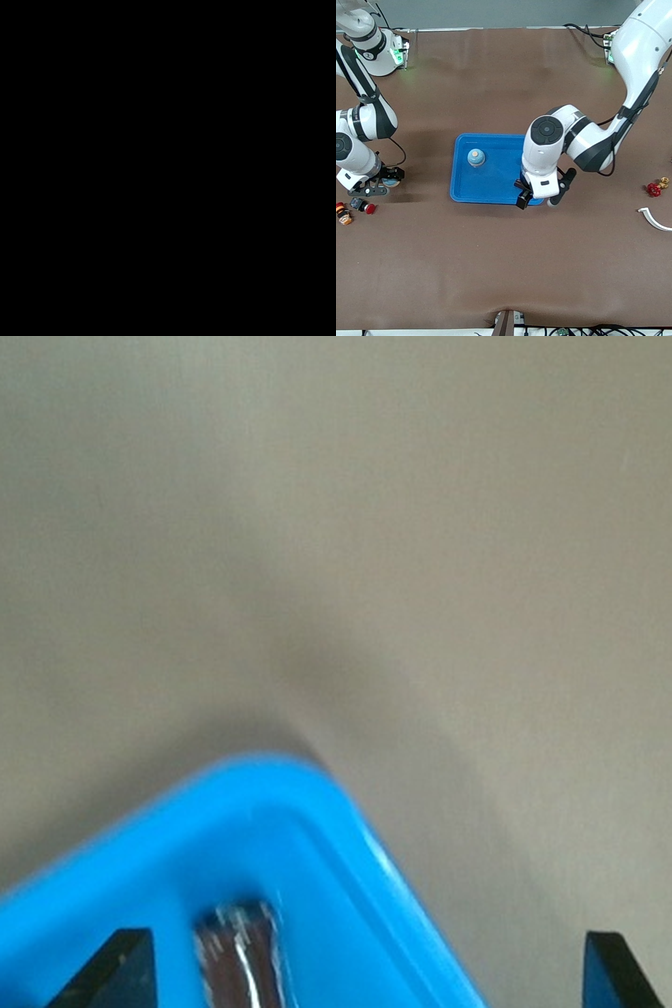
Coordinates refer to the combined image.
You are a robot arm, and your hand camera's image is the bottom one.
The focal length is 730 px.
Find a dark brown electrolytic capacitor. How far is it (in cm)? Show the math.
Pixel: (247, 994)
Edges: (209, 1002), (285, 990)
Size in the image = √((285 − 209)² + (1002 − 990)²) = 77 px
Physical size ≈ 2.5 cm
Depth = focal length × physical size ÷ size in the image = 730 × 2.5 ÷ 77 = 23.7 cm
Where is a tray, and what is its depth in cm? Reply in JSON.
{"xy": [436, 963], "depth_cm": 25.1}
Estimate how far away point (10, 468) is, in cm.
25.2
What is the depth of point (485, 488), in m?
0.271
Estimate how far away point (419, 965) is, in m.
0.252
